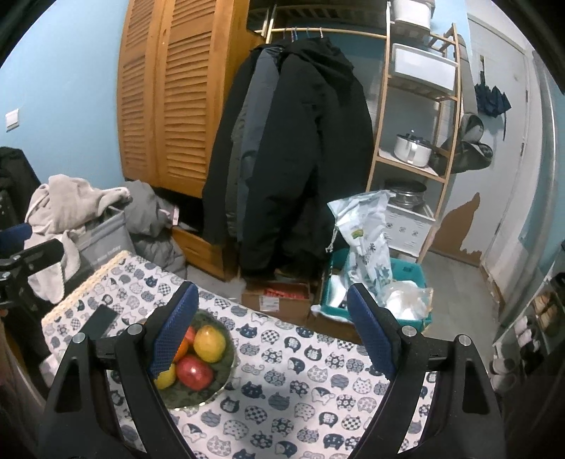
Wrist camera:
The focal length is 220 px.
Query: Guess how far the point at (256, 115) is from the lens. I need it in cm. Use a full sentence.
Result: Seen from the camera, the point at (256, 115) lies at a depth of 55.7 cm.
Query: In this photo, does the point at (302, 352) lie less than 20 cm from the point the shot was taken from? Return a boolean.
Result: False
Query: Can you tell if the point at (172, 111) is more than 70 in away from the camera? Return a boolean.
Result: False
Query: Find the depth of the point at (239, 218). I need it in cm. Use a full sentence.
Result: The point at (239, 218) appears at a camera distance of 68.1 cm.
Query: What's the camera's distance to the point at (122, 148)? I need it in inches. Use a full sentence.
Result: Along the camera's viewing axis, the point at (122, 148) is 38.0 in out.
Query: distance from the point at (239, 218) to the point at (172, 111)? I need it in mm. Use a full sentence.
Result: The distance from the point at (239, 218) to the point at (172, 111) is 533 mm.
